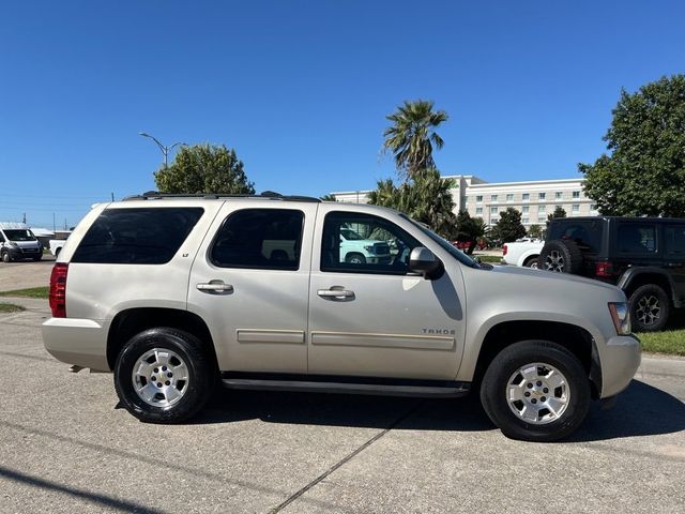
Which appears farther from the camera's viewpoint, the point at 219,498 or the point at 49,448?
the point at 49,448

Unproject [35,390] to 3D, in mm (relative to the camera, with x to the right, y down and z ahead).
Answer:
(-3040, 1321, 5270)

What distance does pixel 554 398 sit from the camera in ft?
13.5

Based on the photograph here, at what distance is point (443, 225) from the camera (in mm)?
30891

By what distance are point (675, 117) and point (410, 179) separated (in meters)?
15.0

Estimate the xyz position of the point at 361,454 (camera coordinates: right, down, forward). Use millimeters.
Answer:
(136, 1434, 3861)

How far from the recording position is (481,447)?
13.2 ft

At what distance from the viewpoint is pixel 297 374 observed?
4.36 meters

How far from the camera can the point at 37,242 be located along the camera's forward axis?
31.0 meters

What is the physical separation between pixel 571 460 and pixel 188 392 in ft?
9.76

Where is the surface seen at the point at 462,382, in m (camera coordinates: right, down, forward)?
(0.96, 1.00, 4.24)

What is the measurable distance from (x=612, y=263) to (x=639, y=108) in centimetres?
1900

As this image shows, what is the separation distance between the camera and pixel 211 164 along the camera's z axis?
42844 millimetres

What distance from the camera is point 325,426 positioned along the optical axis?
14.5 ft

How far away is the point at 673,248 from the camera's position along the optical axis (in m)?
8.74

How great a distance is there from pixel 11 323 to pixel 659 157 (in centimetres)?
2422

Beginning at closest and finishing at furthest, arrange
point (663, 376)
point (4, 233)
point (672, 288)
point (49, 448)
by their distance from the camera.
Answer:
point (49, 448), point (663, 376), point (672, 288), point (4, 233)

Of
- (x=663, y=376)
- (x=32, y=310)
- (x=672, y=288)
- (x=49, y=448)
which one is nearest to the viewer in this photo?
(x=49, y=448)

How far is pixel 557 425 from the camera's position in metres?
4.09

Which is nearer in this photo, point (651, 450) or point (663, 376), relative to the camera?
point (651, 450)

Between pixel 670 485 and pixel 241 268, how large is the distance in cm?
338

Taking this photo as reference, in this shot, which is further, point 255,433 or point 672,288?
point 672,288

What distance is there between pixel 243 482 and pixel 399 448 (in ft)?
3.97
